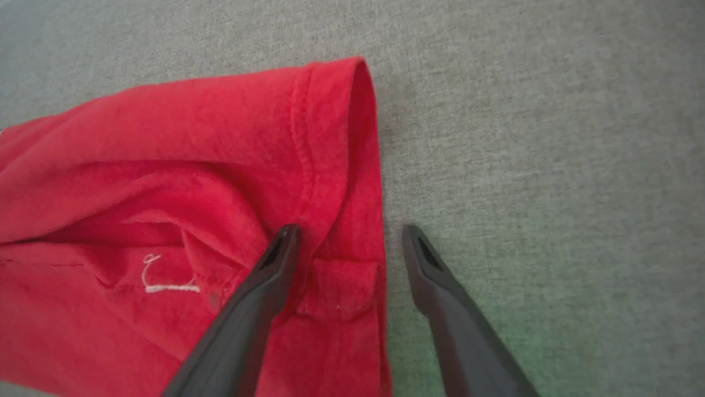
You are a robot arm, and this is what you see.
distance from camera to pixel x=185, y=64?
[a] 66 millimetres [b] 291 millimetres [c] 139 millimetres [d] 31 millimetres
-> [c] 139 millimetres
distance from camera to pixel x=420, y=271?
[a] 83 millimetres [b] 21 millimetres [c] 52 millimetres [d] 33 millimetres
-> [a] 83 millimetres
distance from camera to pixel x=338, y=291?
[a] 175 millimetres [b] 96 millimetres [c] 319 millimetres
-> [b] 96 millimetres
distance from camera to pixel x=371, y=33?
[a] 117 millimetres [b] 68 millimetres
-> [a] 117 millimetres
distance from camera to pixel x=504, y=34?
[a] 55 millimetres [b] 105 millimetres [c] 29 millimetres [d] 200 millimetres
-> [b] 105 millimetres
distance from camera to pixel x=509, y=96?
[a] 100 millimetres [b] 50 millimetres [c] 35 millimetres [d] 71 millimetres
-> [a] 100 millimetres
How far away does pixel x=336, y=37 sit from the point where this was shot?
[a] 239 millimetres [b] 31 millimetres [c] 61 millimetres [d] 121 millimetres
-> [d] 121 millimetres
